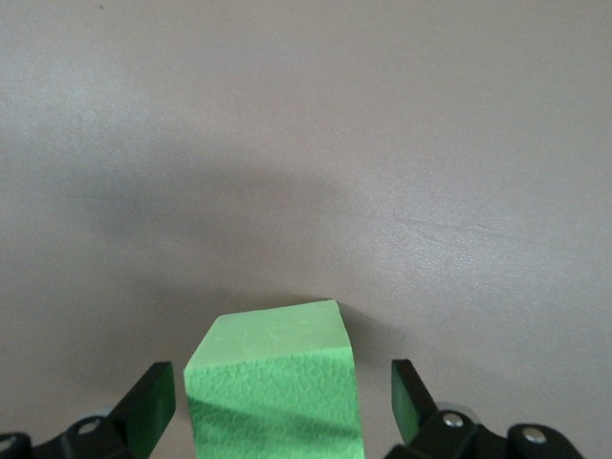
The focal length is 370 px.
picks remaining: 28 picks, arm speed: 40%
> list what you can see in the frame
A green block with a textured side, two black gripper fingers with metal screws, and a plain greyish surface.
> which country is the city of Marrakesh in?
Marrakesh is in Morocco.
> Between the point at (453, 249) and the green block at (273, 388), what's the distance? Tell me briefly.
Somewhere around 0.113 m.
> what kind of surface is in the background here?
It's a plain, smooth greyish-beige surface with a slight sheen.
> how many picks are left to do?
28 picks
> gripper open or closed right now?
Open, fingers spread apart
